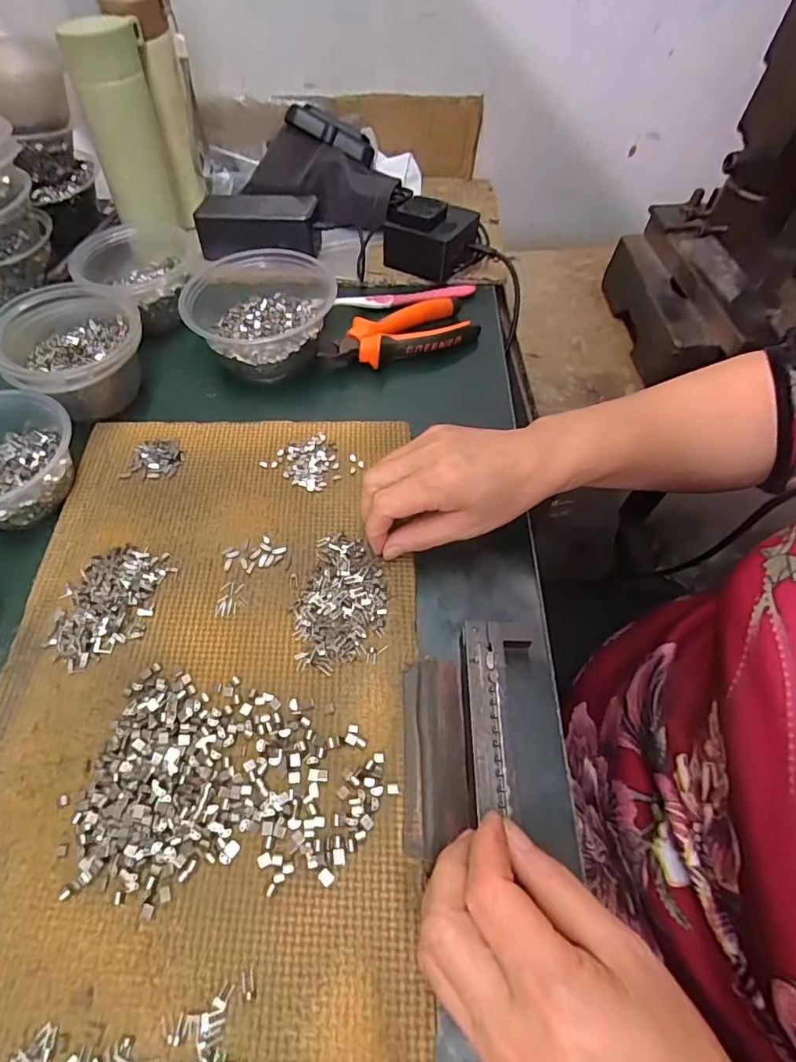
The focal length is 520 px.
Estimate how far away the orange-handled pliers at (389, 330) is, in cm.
49.7
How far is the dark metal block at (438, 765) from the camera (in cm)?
29.2
